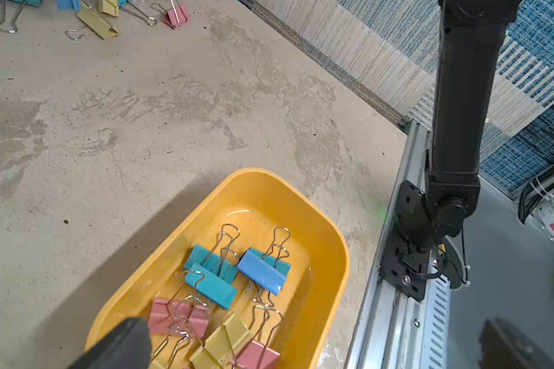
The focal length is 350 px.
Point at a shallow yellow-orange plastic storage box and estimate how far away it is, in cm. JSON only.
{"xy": [253, 202], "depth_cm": 42.4}
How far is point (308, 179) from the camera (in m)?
0.52
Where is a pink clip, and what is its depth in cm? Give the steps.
Pixel: (170, 313)
Edge pixels: (150, 315), (208, 320)
Size in pixels = sqrt((208 - 150)**2 + (320 - 315)**2) = 58 px
Actual size ~ 4.9 cm
Depth = focal length * actual size / size in pixels = 350 * 4.9 / 58 = 29.6 cm
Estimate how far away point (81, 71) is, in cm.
43.8
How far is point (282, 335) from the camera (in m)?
0.36
